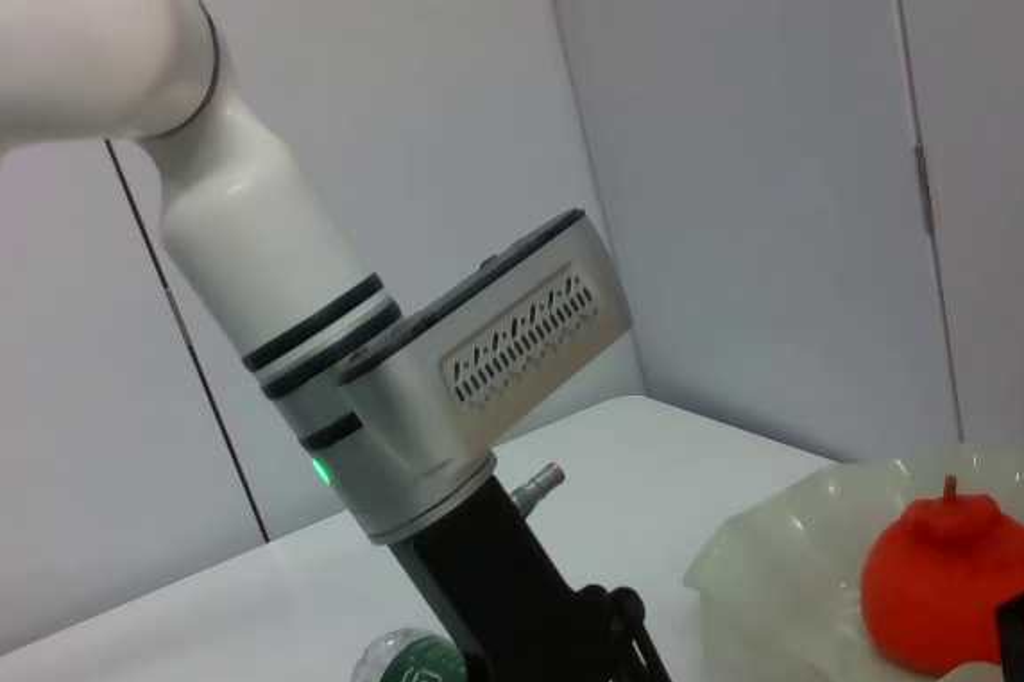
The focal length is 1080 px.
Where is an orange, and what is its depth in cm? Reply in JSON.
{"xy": [946, 577], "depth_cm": 48.3}
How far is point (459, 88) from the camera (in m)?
0.864
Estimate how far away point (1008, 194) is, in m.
0.516
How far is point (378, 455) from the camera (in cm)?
35.8
